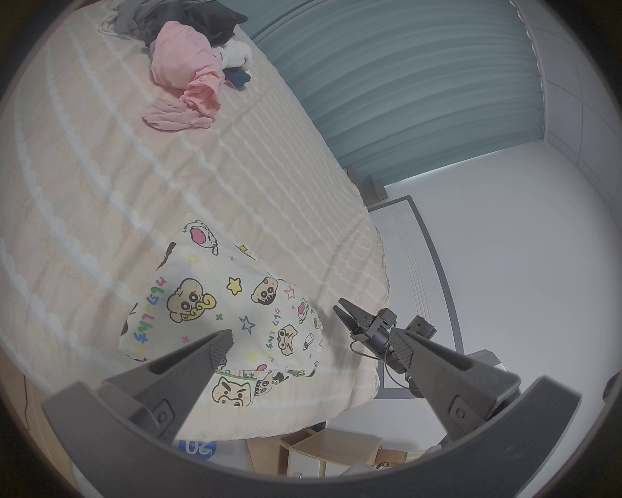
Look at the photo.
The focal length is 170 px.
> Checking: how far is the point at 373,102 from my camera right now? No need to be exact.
The camera is 101 centimetres from the point at 373,102.
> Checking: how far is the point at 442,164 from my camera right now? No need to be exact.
The camera is 132 centimetres from the point at 442,164.
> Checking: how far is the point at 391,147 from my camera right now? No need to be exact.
The camera is 132 centimetres from the point at 391,147.
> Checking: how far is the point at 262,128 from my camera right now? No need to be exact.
The camera is 44 centimetres from the point at 262,128.
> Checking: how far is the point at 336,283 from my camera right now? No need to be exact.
The camera is 55 centimetres from the point at 336,283.
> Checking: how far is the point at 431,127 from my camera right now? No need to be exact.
The camera is 107 centimetres from the point at 431,127.
